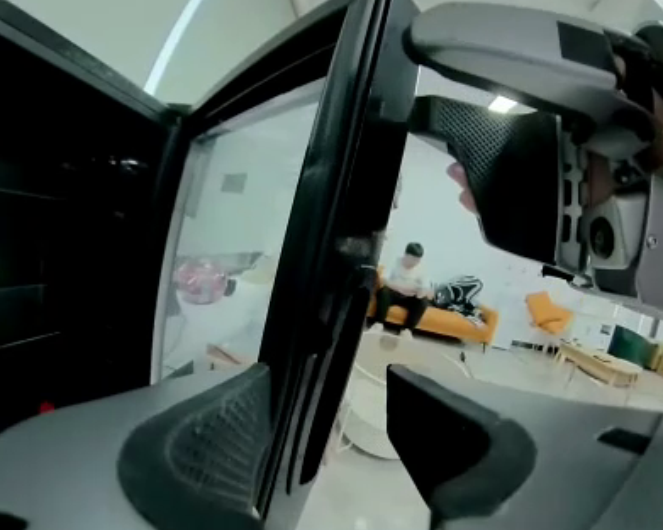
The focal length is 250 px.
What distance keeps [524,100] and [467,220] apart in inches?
146.07

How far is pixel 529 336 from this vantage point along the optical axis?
10.705ft

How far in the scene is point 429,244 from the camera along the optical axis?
10.869 feet

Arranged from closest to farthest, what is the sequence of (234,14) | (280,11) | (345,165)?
(345,165) → (234,14) → (280,11)

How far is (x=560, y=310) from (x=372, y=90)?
4.006 meters

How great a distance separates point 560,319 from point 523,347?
0.841 metres

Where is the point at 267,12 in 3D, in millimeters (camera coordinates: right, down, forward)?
(-405, -1564, 1135)

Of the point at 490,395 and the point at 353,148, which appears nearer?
the point at 490,395

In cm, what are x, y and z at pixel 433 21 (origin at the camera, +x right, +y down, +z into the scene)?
(3.6, -8.5, 6.3)

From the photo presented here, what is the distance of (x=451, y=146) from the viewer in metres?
0.129

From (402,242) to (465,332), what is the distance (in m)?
1.399

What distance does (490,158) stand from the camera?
4.82 inches

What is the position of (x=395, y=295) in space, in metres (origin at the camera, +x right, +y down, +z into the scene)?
(0.728, 0.351, 2.861)

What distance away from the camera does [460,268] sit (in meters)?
3.311

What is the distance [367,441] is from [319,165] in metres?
1.262

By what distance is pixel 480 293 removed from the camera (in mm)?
3308

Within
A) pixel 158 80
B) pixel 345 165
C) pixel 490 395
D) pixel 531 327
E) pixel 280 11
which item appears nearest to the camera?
pixel 490 395

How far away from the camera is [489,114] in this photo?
122 millimetres

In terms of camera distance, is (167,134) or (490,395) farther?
(167,134)

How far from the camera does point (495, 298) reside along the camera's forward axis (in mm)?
3299

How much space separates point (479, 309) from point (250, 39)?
369.1 cm

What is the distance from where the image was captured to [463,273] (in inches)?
130.37

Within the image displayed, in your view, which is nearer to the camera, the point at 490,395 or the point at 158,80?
the point at 490,395
